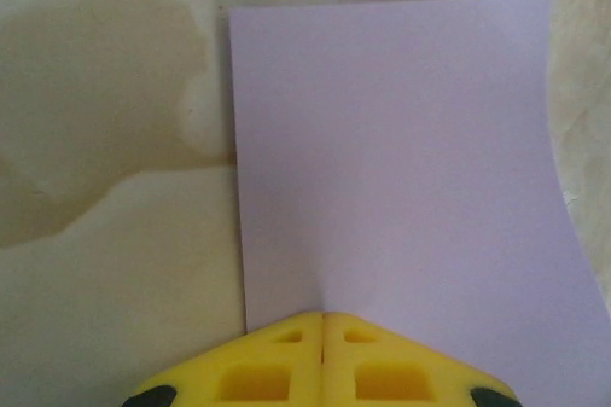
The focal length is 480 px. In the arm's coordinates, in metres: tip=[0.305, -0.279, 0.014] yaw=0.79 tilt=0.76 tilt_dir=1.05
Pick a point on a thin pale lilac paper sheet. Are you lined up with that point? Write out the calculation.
Thin pale lilac paper sheet: pixel (402, 204)
Going straight down, the gripper lands at: (317, 333)
Error right in the picture ~ 0.021 m
Error up in the picture ~ 0.023 m
Picture right, in the arm's axes = (cos(yaw), sin(yaw)) = (cos(0.79), sin(0.79)) = (0.704, 0.710)
Picture up, in the arm's axes = (-sin(yaw), cos(yaw)) = (-0.710, 0.704)
Move = error right * picture right + error up * picture up = 0.021 * (0.704, 0.710) + 0.023 * (-0.710, 0.704) = (-0.002, 0.031) m
New position = tip + move = (0.305, -0.279) + (-0.002, 0.031) = (0.303, -0.248) m
Distance to move = sqrt((-0.002)**2 + 0.031**2) = 0.031 m
Lined up (within 0.02 m)? 0.031 >= 0.02, so no
